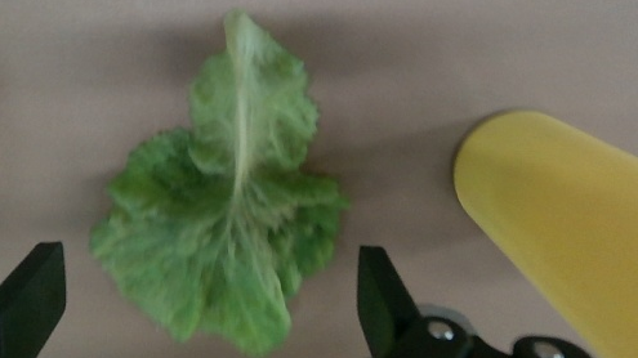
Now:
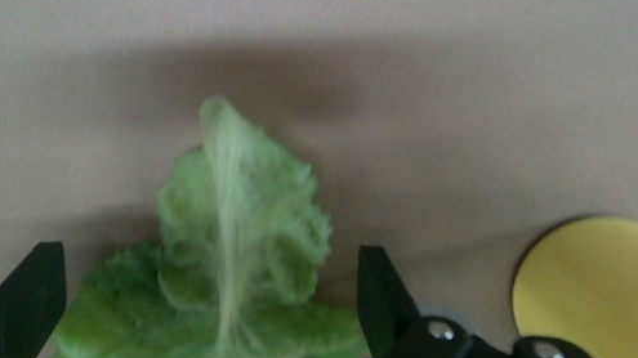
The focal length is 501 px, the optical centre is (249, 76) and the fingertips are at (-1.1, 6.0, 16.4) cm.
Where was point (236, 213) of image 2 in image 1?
[249, 94]
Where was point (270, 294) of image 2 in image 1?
[271, 160]
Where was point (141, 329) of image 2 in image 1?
[174, 190]
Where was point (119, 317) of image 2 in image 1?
[158, 180]
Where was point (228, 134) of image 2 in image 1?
[245, 35]
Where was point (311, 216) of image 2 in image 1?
[303, 105]
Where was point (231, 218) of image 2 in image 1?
[245, 98]
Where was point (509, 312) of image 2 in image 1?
[451, 183]
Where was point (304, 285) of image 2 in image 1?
[297, 155]
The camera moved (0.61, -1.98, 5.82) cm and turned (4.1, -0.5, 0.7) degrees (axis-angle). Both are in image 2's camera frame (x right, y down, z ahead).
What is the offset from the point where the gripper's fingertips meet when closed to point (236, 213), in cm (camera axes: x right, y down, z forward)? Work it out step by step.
In image 1: (249, 94)
Lens distortion: small
With the camera's turn undone = (249, 94) rotated by (-4.1, 0.5, -0.7) degrees = (254, 130)
Disparity in y = 130 − 213 = -83 px
Pixels from centre = 130 − 76 = 54 px
Depth = (focal length × move down − pixels from centre × move ahead) / disparity = (501 × (-1.98) − 54 × 5.82) / (-83) = (-991.98 − 314.28) / (-83) = -1306.26 / (-83) = 15.7 cm
Right of the camera = (x − centre x) × depth / focal length = (236 − 249) × 15.7 / 501 = -0.4 cm
Down from the camera = (y − centre y) × depth / focal length = (213 − 76) × 15.7 / 501 = 4.3 cm
Offset = (right, down, depth) − fingertips = (-0.4, 4.3, 15.7) − (-1.1, 6.0, 16.4) = (0.7, -1.7, -0.7) cm
Would the fingertips close on that exact spot? maybe
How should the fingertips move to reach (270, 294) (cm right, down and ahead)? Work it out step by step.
In image 1: (271, 160)
Lens distortion: small
With the camera's turn undone = (271, 160) rotated by (-4.1, 0.5, -0.7) degrees = (277, 197)
Disparity in y = 197 − 294 = -97 px
Pixels from centre = 197 − 76 = 121 px
Depth = (focal length × move down − pixels from centre × move ahead) / disparity = (501 × (-1.98) − 121 × 5.82) / (-97) = (-991.98 − 704.22) / (-97) = -1696.2 / (-97) = 17.5 cm
Right of the camera = (x − centre x) × depth / focal length = (270 − 249) × 17.5 / 501 = 0.7 cm
Down from the camera = (y − centre y) × depth / focal length = (294 − 76) × 17.5 / 501 = 7.6 cm
Offset = (right, down, depth) − fingertips = (0.7, 7.6, 17.5) − (-1.1, 6.0, 16.4) = (1.8, 1.6, 1.1) cm
Would the fingertips close on that exact spot? no
